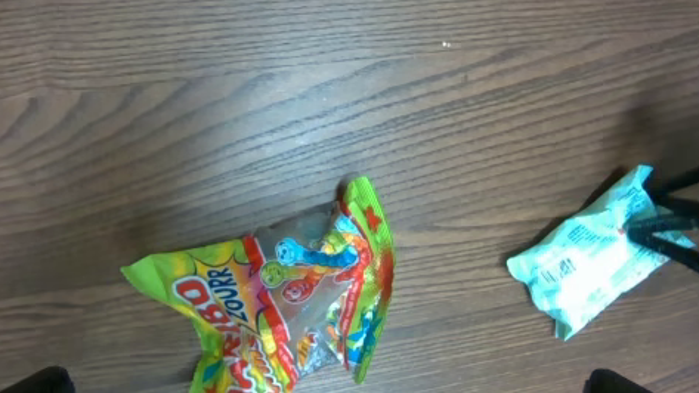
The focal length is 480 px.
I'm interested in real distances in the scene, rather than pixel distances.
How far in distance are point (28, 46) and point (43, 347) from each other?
190 millimetres

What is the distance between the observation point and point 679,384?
42.4 centimetres

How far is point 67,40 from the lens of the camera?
28.9cm

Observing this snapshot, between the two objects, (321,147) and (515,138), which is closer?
(321,147)

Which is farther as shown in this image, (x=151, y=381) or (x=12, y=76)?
(x=151, y=381)

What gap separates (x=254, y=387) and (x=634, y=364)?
327 millimetres

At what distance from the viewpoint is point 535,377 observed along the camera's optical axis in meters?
0.389

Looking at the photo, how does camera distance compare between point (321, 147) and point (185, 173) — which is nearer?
point (185, 173)

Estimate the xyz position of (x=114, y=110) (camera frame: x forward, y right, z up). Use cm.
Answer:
(29.8, -14.9, 5.5)

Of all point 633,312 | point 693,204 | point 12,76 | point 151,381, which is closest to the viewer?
point 12,76

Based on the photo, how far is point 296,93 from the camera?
1.071 feet

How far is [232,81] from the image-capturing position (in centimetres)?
31.5

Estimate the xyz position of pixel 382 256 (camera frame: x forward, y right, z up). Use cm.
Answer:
(32.1, 2.1, -4.0)

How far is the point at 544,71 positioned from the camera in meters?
0.371

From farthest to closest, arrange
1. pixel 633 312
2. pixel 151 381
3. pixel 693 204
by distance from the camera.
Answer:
pixel 633 312 > pixel 693 204 > pixel 151 381

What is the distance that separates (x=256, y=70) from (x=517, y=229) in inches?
8.91

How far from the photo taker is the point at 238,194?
321 millimetres

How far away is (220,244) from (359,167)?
11.1 cm

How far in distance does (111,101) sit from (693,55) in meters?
0.439

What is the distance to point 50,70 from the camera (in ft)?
0.944

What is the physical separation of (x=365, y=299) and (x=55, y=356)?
209 mm

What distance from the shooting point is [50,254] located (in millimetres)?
293

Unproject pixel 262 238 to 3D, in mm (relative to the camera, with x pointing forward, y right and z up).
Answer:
(297, -55, -26)
